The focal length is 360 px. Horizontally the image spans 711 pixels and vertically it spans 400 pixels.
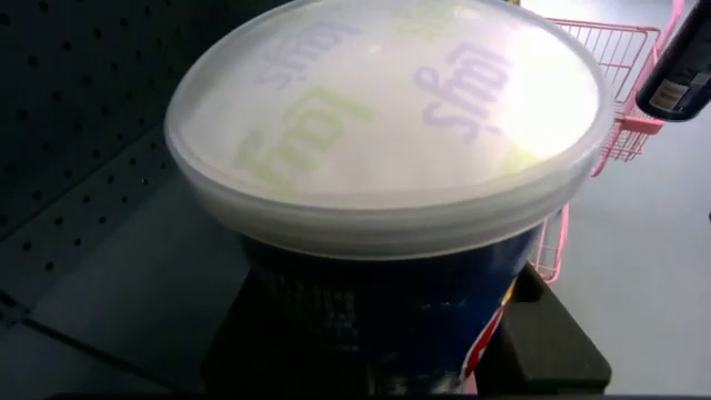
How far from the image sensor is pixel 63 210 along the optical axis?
0.923ft

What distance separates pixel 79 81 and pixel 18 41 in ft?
0.138

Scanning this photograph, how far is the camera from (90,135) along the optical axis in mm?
290

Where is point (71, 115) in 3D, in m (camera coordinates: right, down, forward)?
(-0.218, -0.073, 0.274)

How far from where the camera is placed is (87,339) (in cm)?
24.5

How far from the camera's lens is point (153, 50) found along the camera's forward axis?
328 millimetres

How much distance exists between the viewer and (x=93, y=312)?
0.257m

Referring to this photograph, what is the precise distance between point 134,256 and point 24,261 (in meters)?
0.069

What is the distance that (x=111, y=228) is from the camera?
305 mm

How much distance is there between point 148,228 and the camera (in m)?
0.308

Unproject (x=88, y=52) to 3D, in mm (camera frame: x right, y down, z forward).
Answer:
(-207, -122, 275)

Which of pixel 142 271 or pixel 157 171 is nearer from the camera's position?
pixel 142 271

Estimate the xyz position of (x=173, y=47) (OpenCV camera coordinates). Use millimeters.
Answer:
(-178, -159, 348)

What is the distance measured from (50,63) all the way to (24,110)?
0.038 metres

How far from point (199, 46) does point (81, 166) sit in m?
0.173

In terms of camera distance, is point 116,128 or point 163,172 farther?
point 163,172

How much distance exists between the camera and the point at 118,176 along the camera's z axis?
31.9cm

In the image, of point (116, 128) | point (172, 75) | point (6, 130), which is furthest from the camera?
point (172, 75)

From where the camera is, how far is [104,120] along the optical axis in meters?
0.299

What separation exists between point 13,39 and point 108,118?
78 mm

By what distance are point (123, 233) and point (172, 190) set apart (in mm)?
58

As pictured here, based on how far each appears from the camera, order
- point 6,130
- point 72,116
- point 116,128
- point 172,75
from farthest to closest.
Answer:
point 172,75, point 116,128, point 72,116, point 6,130
